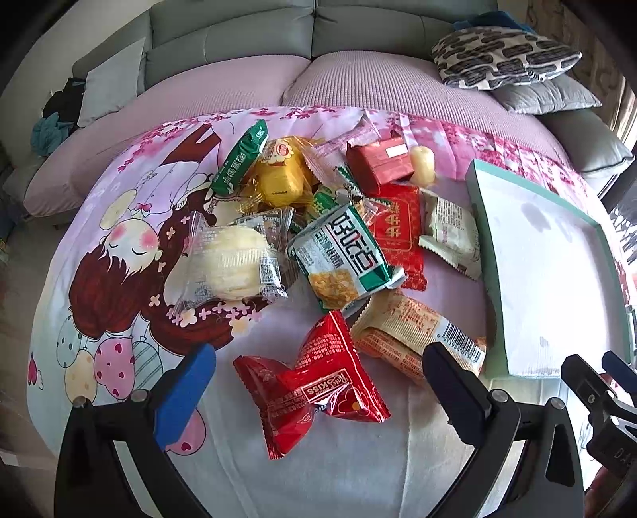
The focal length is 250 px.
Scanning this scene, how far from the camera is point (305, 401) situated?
0.373 ft

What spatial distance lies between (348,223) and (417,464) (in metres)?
0.176

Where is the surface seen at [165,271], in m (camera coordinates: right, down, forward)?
(-0.143, -0.002, 0.199)

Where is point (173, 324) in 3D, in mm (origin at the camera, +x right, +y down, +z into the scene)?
(-120, 42, 175)

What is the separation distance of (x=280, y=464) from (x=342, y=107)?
45.4 cm

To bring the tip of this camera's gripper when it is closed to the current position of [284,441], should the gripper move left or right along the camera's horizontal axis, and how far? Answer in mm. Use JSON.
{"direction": "left", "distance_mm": 19}

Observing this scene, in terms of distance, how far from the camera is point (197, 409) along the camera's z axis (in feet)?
0.475

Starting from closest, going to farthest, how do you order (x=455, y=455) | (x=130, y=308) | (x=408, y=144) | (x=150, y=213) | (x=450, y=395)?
(x=450, y=395)
(x=455, y=455)
(x=130, y=308)
(x=150, y=213)
(x=408, y=144)

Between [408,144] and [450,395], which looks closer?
[450,395]

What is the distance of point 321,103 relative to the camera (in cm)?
36.5

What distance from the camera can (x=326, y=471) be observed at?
12.5 centimetres

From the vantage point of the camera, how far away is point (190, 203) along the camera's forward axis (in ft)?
0.764

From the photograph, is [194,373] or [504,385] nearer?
[194,373]

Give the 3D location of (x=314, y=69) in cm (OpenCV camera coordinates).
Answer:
(-0.9, -54.0, 47.8)

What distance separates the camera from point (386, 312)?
0.479 ft

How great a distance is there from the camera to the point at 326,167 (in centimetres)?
21.5

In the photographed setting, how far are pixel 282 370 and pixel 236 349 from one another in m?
0.058

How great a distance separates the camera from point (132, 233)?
0.705 feet

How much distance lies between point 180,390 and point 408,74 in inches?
25.63

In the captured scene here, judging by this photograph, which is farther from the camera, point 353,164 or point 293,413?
point 353,164

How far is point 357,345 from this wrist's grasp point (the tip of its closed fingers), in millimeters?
31

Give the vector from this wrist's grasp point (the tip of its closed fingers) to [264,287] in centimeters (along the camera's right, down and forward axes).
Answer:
(-3.6, -2.5, 3.6)

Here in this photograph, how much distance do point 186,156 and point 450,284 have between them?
0.344 meters

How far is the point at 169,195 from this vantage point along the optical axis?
0.236 meters

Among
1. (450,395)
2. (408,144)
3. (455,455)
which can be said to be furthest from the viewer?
(408,144)

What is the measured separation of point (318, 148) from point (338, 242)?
0.362ft

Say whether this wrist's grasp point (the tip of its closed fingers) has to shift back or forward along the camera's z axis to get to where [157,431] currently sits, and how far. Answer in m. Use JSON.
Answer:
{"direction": "back", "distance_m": 0.077}
